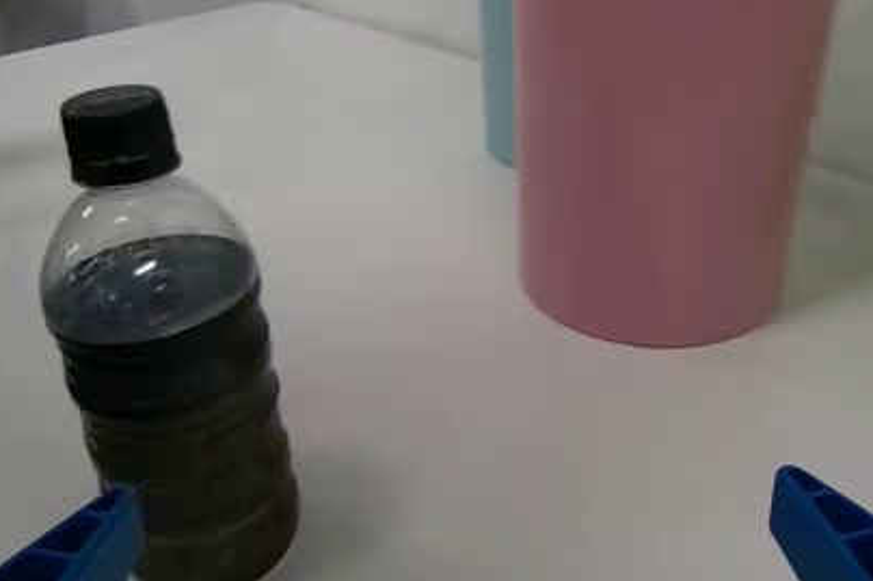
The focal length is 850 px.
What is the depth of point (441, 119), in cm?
73.4
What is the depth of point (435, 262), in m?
0.522
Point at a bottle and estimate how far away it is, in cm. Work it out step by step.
Position in the image: (171, 385)
Edge pixels: (66, 374), (263, 308)
Size in the image = sqrt((263 - 66)^2 + (374 - 308)^2) = 208 px
Real size ≈ 6.4 cm
Depth = focal length * real size / size in the image = 850 * 6.4 / 208 = 26.2 cm
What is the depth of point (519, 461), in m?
0.368
